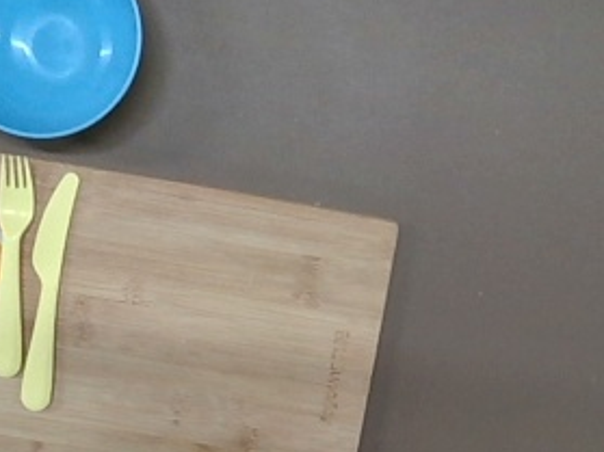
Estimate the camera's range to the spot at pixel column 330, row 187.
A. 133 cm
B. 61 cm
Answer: B
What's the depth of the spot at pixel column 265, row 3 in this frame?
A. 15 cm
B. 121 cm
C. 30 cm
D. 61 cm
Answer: D
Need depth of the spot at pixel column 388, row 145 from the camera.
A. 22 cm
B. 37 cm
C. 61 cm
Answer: C
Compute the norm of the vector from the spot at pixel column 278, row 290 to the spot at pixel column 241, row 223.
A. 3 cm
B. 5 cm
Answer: B
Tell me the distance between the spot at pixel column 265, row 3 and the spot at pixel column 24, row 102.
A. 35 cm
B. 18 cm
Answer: B
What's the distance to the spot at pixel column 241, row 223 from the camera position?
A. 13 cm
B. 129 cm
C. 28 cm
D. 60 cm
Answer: D
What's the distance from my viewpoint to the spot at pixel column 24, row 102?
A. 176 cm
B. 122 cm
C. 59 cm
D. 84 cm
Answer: C
